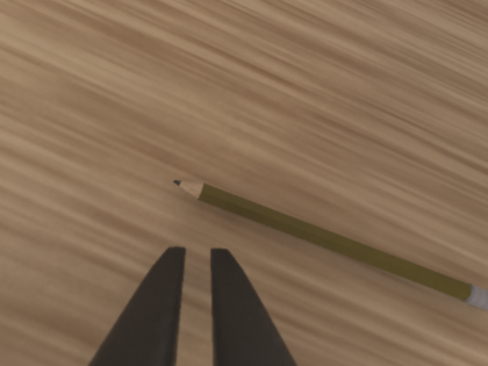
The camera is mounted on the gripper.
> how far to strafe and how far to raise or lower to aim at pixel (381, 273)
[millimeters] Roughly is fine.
Right 70 millimetres; down 16 millimetres
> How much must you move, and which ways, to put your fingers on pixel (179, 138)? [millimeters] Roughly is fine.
Left 8 millimetres; up 33 millimetres; forward 37 millimetres
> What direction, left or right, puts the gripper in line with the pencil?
Right
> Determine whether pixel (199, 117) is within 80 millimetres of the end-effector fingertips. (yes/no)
Yes
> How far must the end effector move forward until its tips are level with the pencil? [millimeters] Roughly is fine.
14 millimetres
